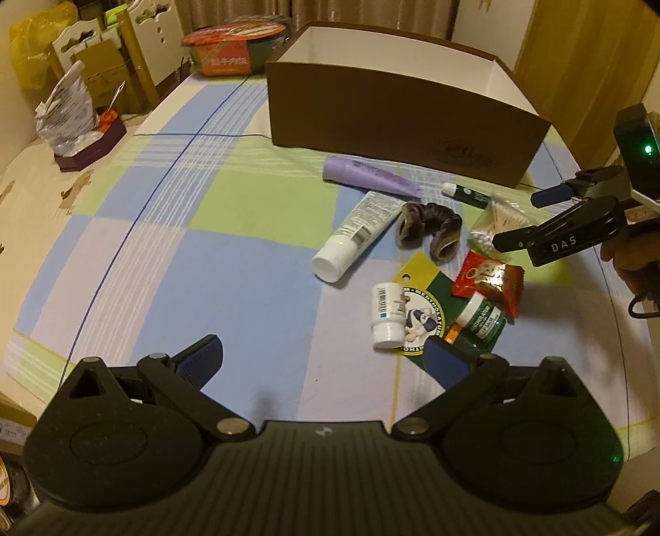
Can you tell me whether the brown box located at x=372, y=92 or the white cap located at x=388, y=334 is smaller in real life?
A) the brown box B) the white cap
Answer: B) the white cap
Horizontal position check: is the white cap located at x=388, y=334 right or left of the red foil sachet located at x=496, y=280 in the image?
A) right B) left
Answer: B) left
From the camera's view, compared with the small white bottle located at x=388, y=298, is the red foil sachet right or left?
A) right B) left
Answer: A) right
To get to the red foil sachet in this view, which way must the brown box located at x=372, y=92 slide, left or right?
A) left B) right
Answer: B) right
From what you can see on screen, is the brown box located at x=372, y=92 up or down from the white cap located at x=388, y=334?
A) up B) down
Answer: A) up
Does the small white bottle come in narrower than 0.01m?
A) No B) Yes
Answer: A) No
